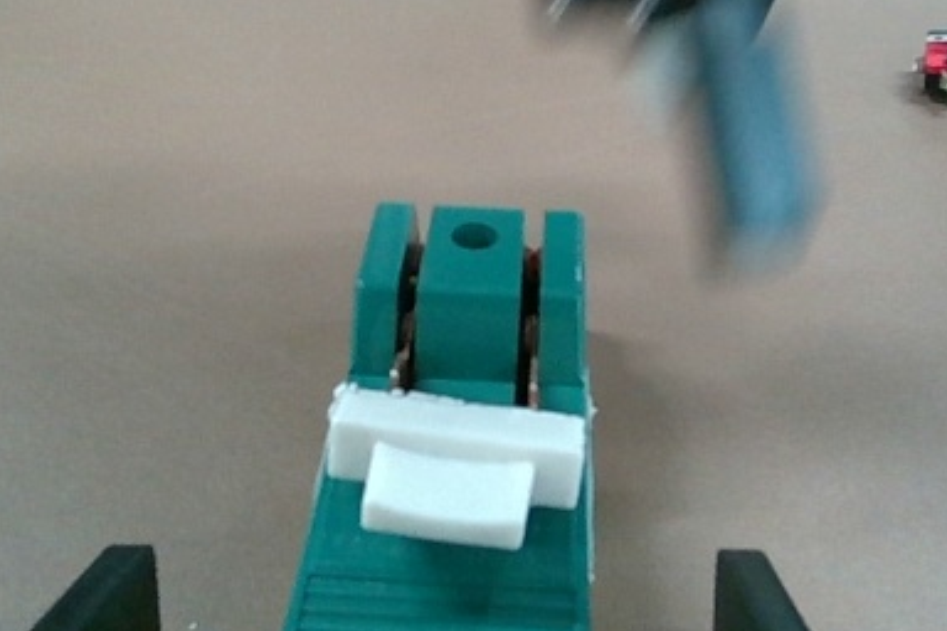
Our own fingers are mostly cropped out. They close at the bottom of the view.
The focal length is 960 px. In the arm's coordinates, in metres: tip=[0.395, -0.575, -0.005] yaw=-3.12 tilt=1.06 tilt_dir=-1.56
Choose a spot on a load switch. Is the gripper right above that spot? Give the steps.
Load switch: at (440, 590)
Spot straight below the gripper: (436, 603)
Error right in the image ≈ 0.002 m
Error up in the image ≈ -0.017 m
Image right, in the arm's axes = (cos(yaw), sin(yaw)) = (cos(-3.12), sin(-3.12)) = (-1.000, -0.022)
Image up, in the arm's axes = (-sin(yaw), cos(yaw)) = (0.022, -1.000)
Move = error right · image right + error up · image up = 0.002 · (-1.000, -0.022) + (-0.017) · (0.022, -1.000) = (-0.002, 0.017) m
Goal = tip + move = (0.395, -0.575) + (-0.002, 0.017) = (0.393, -0.558) m
Distance to move = √((-0.002)² + 0.017²) = 0.017 m
Lined up (within 0.02 m)? 0.017 < 0.02, so yes
